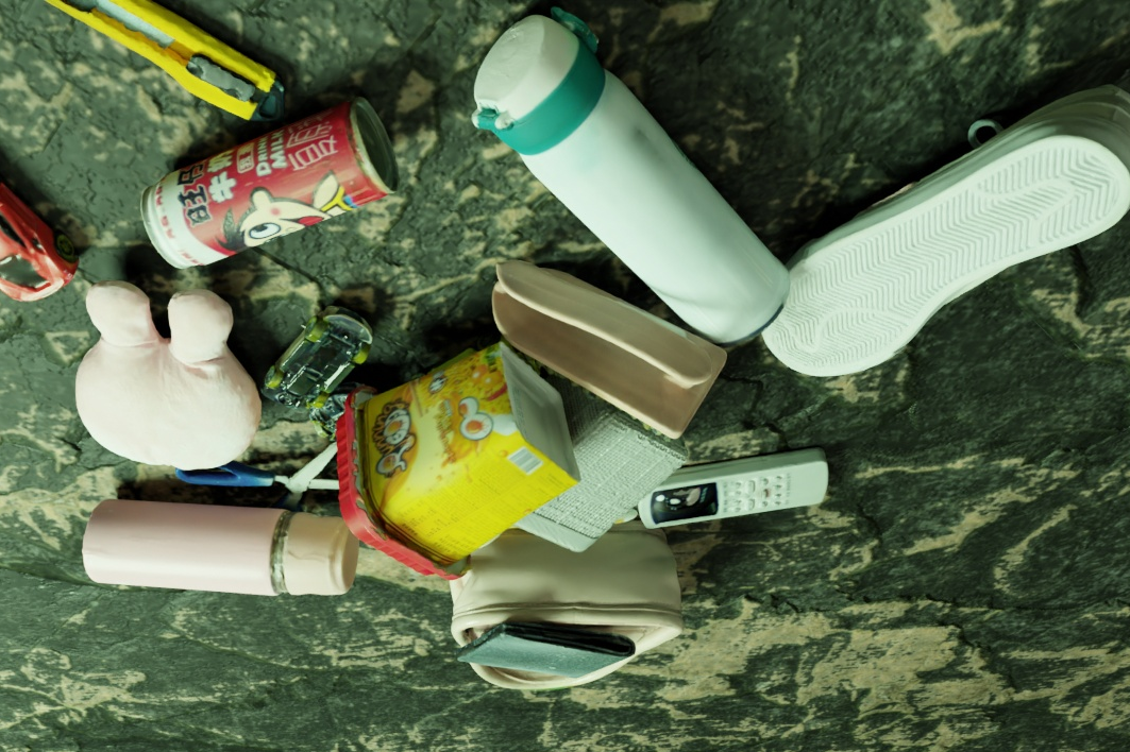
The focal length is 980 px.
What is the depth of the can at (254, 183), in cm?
53.1
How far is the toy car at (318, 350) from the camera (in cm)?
63.9
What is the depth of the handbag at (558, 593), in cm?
87.2
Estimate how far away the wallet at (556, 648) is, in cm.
79.7
